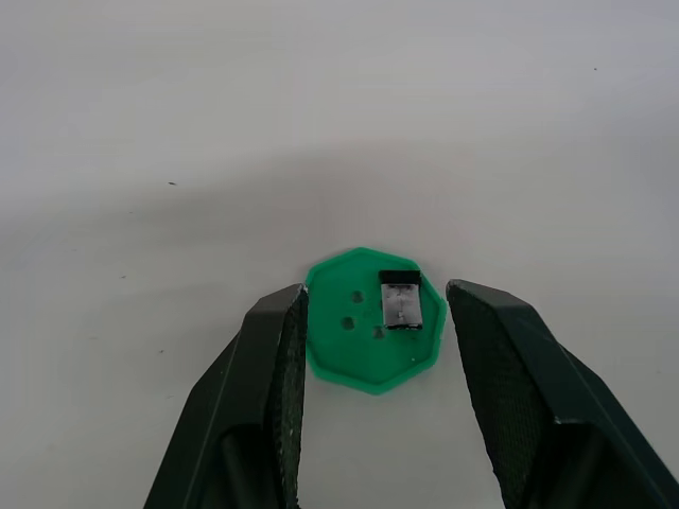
camera to the green disc at (371,317) distance pls
5.3 inches.
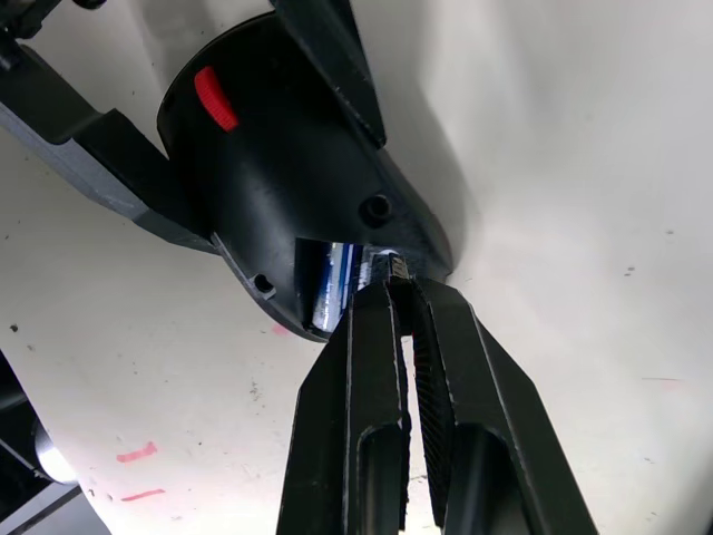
camera to the point at (534,195) distance pls
5.3 inches.
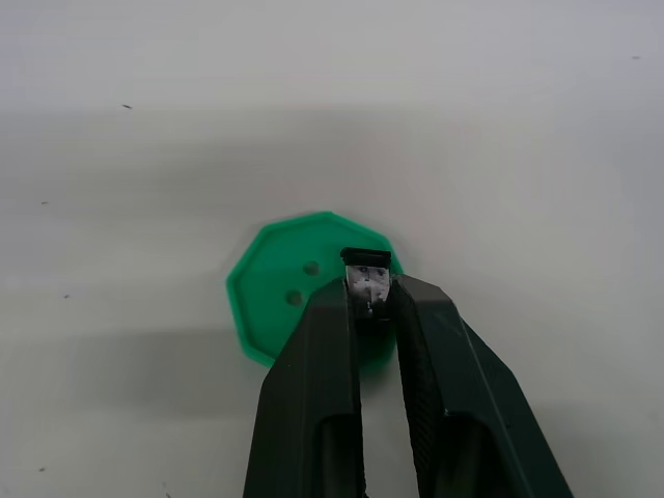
camera to the green disc at (285,291) distance pls
4.3 inches.
